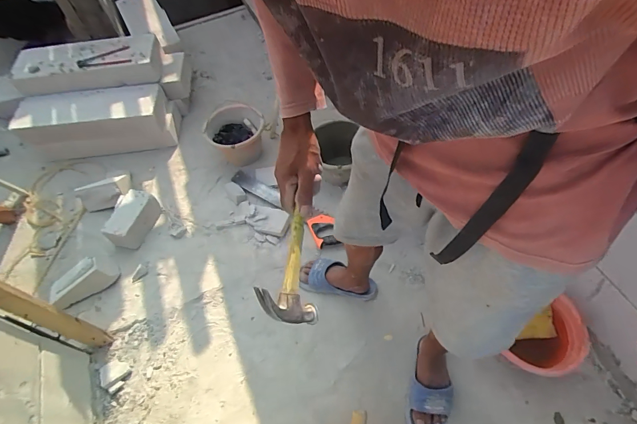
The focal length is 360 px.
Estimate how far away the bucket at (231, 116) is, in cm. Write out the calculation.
Endpoints: (235, 102), (235, 166)
Actual size: about 26.6 cm
Apparent size = 166 - 102 = 64 px
Distance = focal length * actual size / apparent size = 360 * 26.6 / 64 = 149.6 cm
